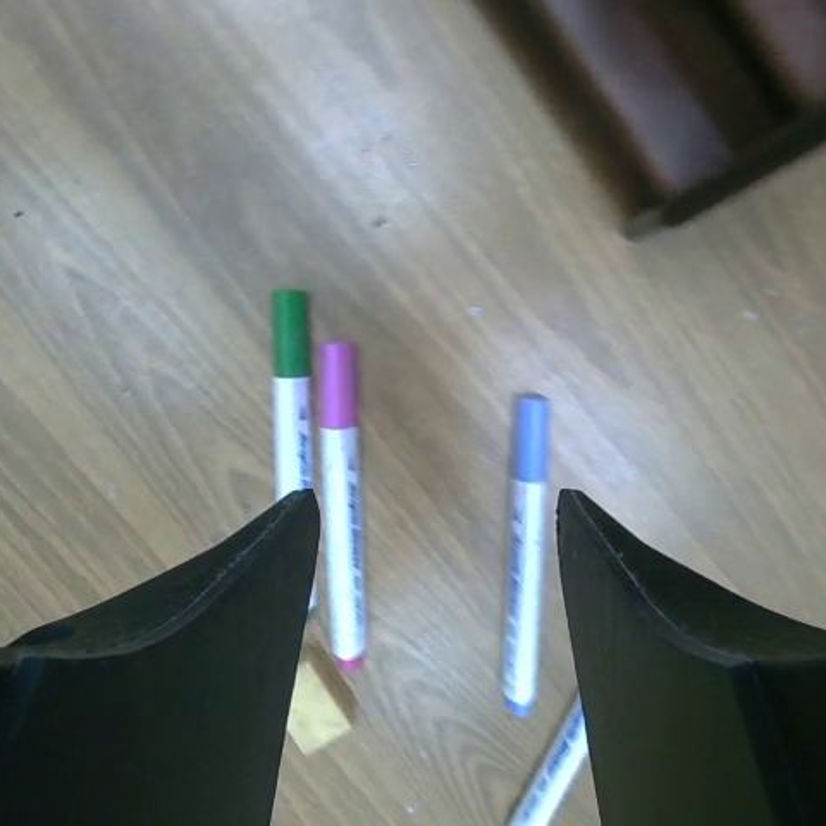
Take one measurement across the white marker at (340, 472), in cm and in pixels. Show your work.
True size: about 12.3 cm
Edge pixels: (336, 341), (348, 669)
Size in pixels = sqrt((348 - 336)^2 + (669 - 341)^2) = 328 px
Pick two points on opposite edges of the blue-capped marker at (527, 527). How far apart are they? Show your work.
True size: about 12.5 cm
Edge pixels: (520, 715), (532, 395)
Size in pixels = sqrt((532 - 520)^2 + (715 - 395)^2) = 320 px
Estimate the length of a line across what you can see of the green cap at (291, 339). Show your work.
True size: about 3.0 cm
Edge pixels: (291, 289), (291, 376)
Size in pixels = 376 - 289 = 87 px
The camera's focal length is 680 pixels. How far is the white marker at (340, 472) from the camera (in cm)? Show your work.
Distance = focal length * true size / size in pixels = 680 * 12.3 / 328 = 25.5 cm
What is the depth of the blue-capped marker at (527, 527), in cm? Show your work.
Distance = focal length * true size / size in pixels = 680 * 12.5 / 320 = 26.6 cm
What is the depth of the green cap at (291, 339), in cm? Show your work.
Distance = focal length * true size / size in pixels = 680 * 3.0 / 87 = 23.4 cm
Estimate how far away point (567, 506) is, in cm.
13.6
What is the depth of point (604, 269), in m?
0.246
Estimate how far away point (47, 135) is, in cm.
22.9
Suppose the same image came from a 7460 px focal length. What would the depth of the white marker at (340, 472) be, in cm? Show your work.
Distance = focal length * true size / size in pixels = 7460 * 12.3 / 328 = 279.8 cm
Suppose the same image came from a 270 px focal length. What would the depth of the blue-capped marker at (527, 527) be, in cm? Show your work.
Distance = focal length * true size / size in pixels = 270 * 12.5 / 320 = 10.5 cm
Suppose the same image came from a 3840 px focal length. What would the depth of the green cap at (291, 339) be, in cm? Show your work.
Distance = focal length * true size / size in pixels = 3840 * 3.0 / 87 = 132.4 cm
